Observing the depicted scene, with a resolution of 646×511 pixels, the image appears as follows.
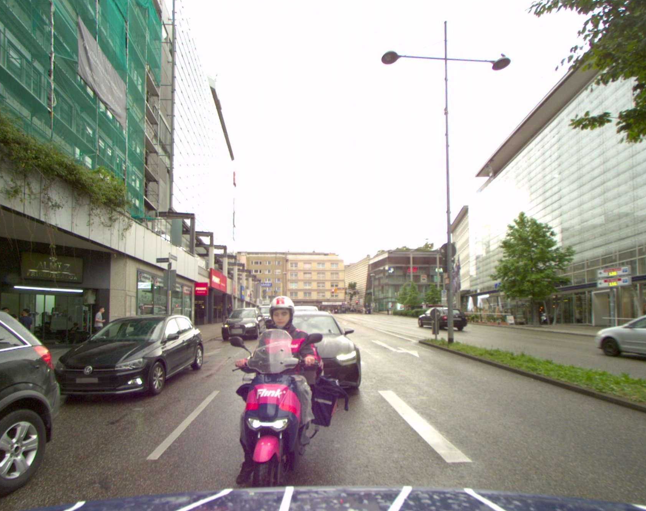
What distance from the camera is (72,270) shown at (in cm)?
1256

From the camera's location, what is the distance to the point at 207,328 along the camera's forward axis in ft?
78.7

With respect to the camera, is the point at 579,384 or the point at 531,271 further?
the point at 531,271

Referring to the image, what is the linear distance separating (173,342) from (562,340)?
62.3ft

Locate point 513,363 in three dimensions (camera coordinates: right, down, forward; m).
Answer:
(4.59, 2.69, 8.67)

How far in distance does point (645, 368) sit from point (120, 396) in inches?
498

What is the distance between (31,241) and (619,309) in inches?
1621

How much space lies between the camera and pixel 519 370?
805 cm

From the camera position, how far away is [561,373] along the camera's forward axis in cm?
754

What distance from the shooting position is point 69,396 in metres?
4.78

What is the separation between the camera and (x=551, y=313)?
137 feet

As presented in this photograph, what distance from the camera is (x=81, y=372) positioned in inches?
196

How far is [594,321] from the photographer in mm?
34657

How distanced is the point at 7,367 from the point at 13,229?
32.0 feet

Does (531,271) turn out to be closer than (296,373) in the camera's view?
No

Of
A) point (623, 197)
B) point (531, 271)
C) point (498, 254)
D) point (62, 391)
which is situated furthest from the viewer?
point (498, 254)

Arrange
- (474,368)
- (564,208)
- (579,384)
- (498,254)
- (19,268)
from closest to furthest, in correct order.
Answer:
(579,384) → (474,368) → (19,268) → (564,208) → (498,254)

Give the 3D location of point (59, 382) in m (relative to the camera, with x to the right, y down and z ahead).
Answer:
(-4.10, 1.94, 4.78)

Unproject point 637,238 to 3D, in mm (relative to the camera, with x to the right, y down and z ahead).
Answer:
(23764, -961, 29761)

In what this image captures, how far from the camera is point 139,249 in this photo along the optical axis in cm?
1526

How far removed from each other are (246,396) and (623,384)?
280 inches

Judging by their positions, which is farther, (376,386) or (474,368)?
(474,368)

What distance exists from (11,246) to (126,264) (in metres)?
3.90
